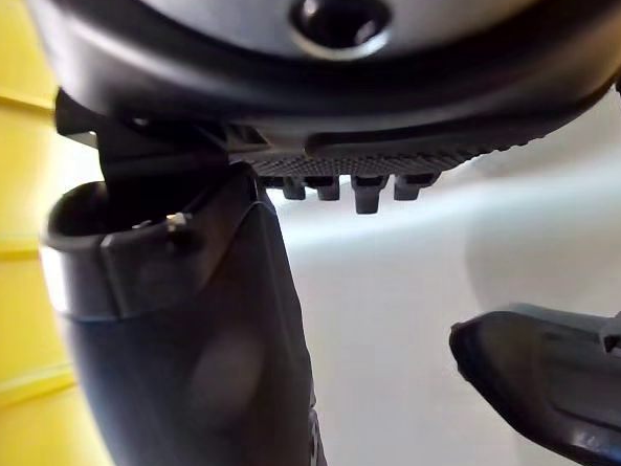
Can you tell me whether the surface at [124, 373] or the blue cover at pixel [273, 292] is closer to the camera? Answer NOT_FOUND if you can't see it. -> NOT_FOUND
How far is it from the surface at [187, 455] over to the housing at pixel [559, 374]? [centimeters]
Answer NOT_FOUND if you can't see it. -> 21.0 cm
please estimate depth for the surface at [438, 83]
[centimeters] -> 5.1 cm
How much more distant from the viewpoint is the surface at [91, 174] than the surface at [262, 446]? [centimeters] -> 7.6 cm
